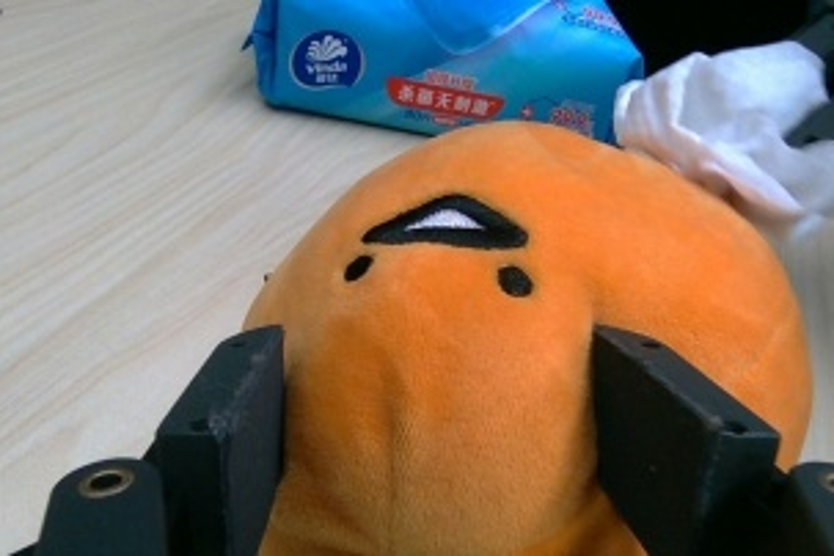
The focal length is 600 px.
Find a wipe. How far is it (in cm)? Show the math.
Location: (425, 67)
Endpoints: (256, 56), (641, 73)
Size in pixels = √((641 - 256)² + (73 - 56)²) = 385 px
Real size ≈ 19.4 cm
Distance from the camera = focal length · real size / size in pixels = 600 · 19.4 / 385 = 30.2 cm
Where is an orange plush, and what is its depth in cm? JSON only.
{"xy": [452, 551], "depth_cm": 8.3}
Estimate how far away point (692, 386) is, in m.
0.075
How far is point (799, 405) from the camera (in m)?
0.097
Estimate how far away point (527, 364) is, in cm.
8.6
